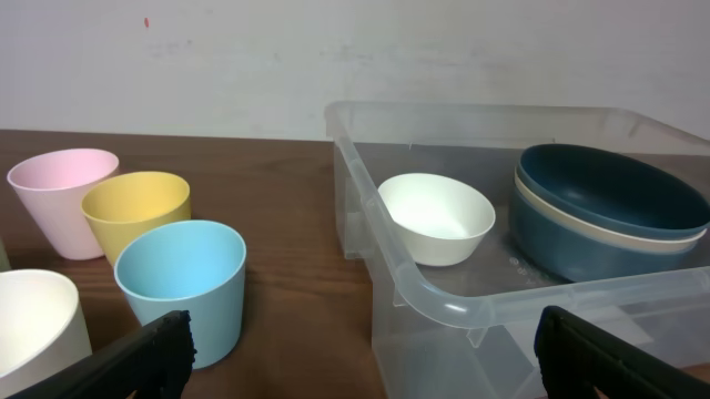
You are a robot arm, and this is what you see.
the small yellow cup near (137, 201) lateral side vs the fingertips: left
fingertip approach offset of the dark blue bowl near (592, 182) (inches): 12.5
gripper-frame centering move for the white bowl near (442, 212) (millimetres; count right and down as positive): (96, 121)
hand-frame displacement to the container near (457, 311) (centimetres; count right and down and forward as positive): (4.3, 3.6, 4.4)
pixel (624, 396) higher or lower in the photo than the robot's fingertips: lower
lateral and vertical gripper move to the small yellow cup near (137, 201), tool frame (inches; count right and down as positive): (-7.6, 2.6)
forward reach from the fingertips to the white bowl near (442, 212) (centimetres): 29.3
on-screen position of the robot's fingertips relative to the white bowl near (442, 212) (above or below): below
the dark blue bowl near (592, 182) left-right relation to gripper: right
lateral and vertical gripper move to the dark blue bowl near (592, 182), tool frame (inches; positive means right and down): (10.9, 3.7)
